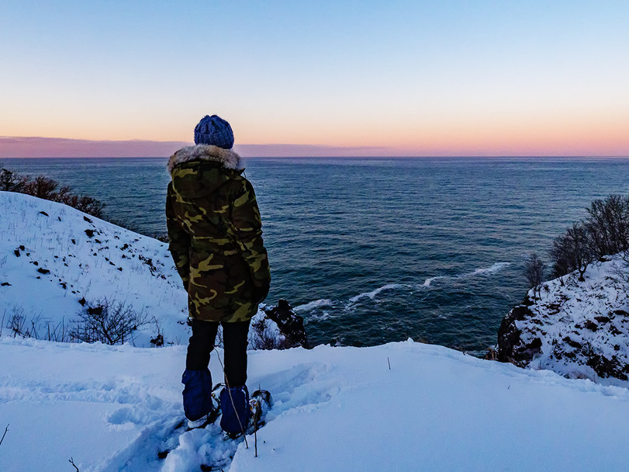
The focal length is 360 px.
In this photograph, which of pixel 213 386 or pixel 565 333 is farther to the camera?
pixel 565 333

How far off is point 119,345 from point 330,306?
22394 millimetres

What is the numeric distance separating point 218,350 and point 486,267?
35156 mm

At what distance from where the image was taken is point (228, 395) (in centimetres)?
297

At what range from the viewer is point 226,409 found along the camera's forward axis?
2954 mm

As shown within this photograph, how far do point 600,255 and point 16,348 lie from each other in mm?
40750

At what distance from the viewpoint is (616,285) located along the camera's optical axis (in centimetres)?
2573

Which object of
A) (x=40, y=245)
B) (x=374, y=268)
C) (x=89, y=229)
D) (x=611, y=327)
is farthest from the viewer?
(x=374, y=268)

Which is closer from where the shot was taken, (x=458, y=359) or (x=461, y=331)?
(x=458, y=359)

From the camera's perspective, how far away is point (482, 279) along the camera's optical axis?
31.9m

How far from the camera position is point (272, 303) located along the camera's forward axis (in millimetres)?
27225

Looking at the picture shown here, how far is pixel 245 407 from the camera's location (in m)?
3.01

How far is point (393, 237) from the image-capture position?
45775 mm

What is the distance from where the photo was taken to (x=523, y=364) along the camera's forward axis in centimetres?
2224

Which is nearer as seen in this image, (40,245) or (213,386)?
(213,386)

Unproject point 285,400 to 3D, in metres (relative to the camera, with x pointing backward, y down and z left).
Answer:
(-3.50, 1.59, 0.26)

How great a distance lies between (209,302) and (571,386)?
387 cm

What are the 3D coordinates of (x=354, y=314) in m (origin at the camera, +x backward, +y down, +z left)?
(-25.99, 5.77, -2.98)

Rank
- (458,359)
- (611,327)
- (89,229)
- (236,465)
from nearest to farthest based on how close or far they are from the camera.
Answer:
(236,465)
(458,359)
(89,229)
(611,327)

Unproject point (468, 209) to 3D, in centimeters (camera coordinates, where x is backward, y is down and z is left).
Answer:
(-6369, -497, -2863)

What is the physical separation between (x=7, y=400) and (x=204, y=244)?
2.32m

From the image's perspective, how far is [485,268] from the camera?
3441 centimetres

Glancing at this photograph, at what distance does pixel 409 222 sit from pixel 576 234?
2335cm
